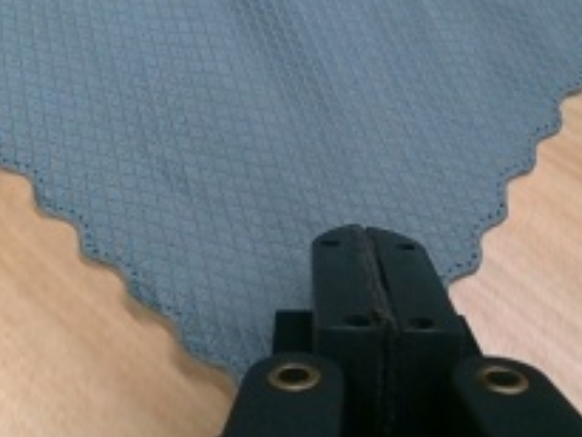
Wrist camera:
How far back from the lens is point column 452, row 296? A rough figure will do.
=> That's 0.12 metres.
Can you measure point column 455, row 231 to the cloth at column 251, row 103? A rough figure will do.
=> Close to 0.05 metres.
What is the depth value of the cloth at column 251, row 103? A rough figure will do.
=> About 0.13 metres from the camera.
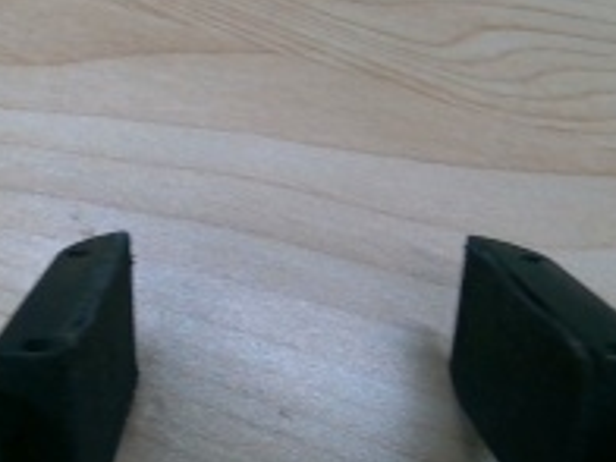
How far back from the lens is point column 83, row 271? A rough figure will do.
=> That's 0.08 metres.
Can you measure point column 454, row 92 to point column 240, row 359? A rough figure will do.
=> Close to 0.07 metres.
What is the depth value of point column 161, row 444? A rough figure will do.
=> About 0.10 metres from the camera.
